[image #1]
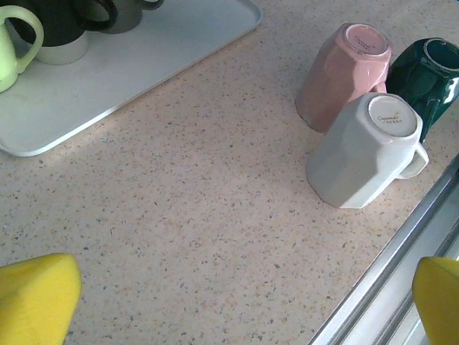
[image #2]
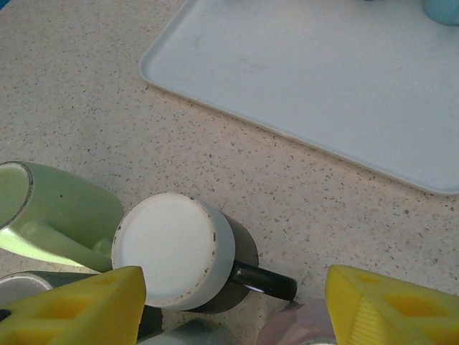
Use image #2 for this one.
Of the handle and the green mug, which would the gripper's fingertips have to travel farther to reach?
the green mug
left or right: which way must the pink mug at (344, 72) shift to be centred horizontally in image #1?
left
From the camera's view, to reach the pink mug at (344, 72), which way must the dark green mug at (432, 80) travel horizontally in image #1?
left
